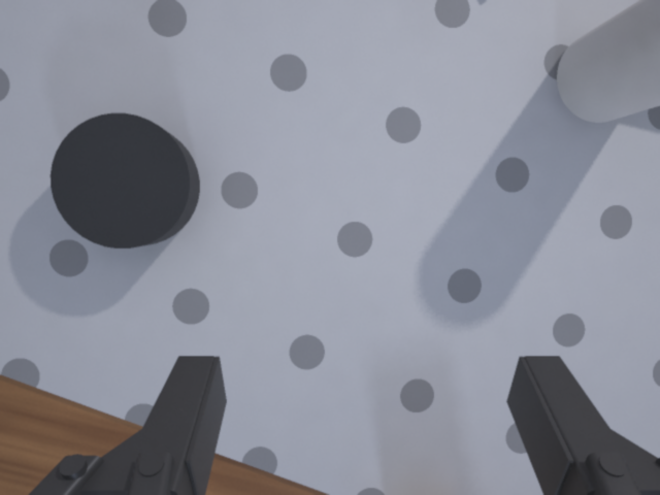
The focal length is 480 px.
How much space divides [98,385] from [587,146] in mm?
209

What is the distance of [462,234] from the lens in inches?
7.32

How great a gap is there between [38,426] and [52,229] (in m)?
0.074

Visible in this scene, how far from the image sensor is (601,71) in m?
0.159

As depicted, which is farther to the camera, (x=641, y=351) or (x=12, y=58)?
(x=641, y=351)

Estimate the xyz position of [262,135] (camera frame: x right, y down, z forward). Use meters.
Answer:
(-0.025, -0.042, 0.177)

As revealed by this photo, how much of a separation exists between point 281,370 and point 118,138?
101mm

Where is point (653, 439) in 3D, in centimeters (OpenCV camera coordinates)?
(13.4, 8.0, 19.8)

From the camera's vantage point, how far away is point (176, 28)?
173 millimetres

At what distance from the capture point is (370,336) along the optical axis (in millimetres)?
185

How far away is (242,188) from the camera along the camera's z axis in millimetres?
178

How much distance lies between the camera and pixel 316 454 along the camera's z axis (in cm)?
18.6

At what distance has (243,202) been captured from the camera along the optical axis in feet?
0.585

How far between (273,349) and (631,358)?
0.476 ft

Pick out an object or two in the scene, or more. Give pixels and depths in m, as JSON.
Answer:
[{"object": "cap", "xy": [124, 182], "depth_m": 0.156}, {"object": "cylinder", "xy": [614, 66], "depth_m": 0.153}]

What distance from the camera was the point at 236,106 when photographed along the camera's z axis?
17.6cm

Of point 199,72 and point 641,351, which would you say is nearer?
point 199,72
